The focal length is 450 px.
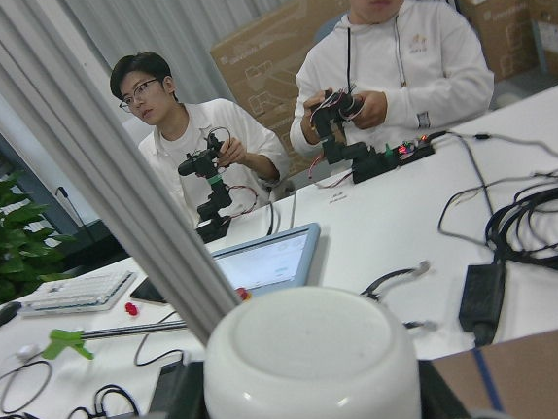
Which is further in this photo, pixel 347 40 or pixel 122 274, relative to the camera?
pixel 347 40

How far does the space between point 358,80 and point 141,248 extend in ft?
3.40

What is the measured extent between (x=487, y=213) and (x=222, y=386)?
2.804 feet

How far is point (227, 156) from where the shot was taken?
49.43 inches

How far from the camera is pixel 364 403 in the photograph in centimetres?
10.5

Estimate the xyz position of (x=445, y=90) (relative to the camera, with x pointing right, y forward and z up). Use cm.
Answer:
(45.1, 122.0, 32.1)

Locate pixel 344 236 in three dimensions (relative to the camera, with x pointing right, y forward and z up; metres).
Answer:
(0.145, 0.990, -0.060)

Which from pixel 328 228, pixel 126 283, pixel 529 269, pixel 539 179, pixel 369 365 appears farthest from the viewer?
pixel 126 283

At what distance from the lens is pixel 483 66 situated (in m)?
1.24

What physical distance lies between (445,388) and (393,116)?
1.20 metres

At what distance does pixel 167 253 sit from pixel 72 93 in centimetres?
17.4

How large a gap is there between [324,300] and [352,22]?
51.49 inches

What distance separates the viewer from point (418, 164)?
114.9cm

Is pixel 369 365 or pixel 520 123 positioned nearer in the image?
pixel 369 365

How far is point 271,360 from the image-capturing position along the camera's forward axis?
11.7cm

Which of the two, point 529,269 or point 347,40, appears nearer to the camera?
point 529,269

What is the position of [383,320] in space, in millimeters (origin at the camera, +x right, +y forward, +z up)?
(30, 129, -32)

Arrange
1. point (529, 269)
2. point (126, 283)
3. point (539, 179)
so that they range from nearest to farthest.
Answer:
point (529, 269) → point (539, 179) → point (126, 283)

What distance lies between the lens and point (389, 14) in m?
1.23

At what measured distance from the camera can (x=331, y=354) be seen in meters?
0.12

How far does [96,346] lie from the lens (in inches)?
36.67

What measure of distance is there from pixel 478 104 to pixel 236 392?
51.19 inches

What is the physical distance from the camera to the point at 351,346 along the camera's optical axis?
119 millimetres
